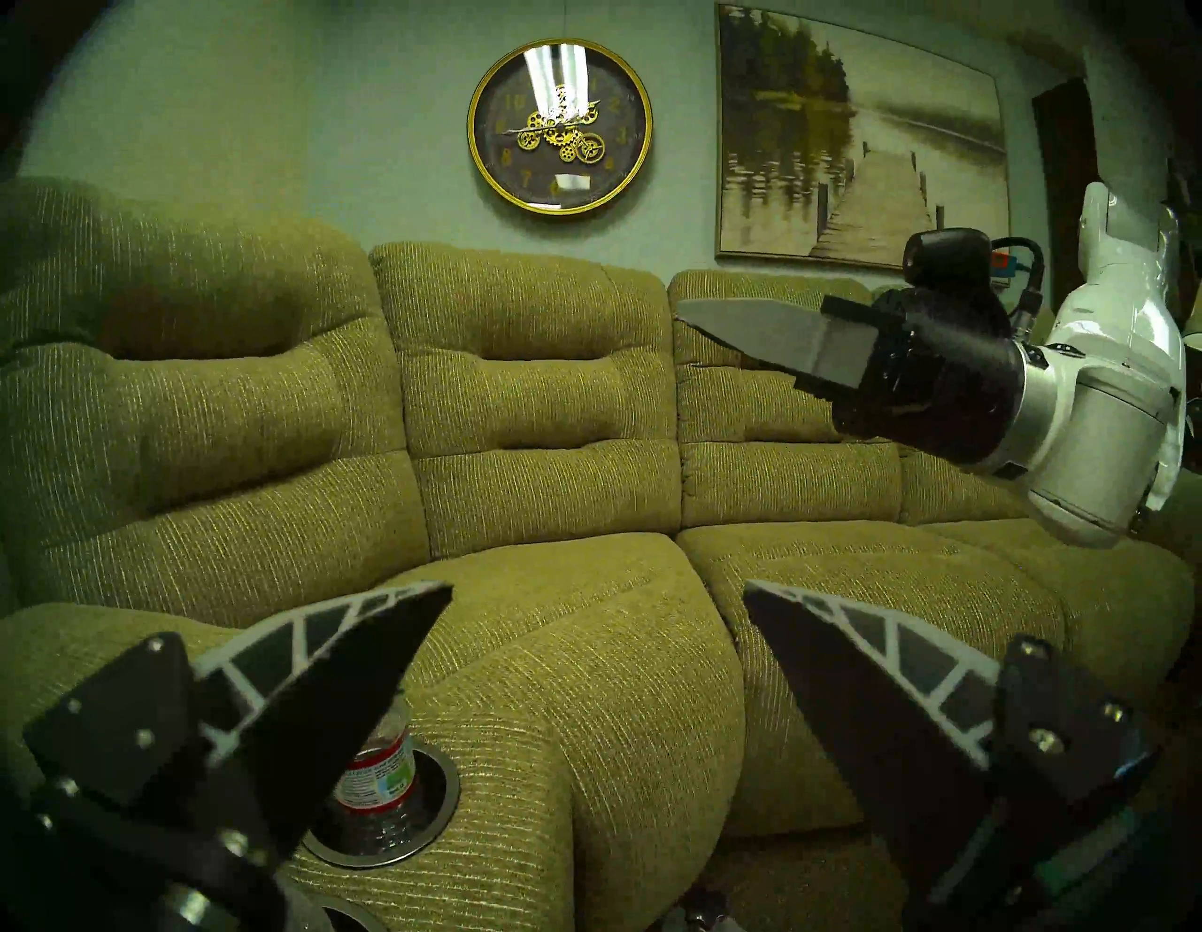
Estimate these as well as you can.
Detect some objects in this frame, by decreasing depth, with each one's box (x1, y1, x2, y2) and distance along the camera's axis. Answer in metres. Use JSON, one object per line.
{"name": "framed lake painting", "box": [717, 4, 1009, 269], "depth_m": 1.381}
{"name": "round wall clock", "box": [468, 39, 652, 216], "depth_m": 1.355}
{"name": "green fabric sofa", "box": [0, 179, 1199, 932], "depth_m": 0.536}
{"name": "clear plastic bottle", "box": [333, 693, 418, 854], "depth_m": 0.229}

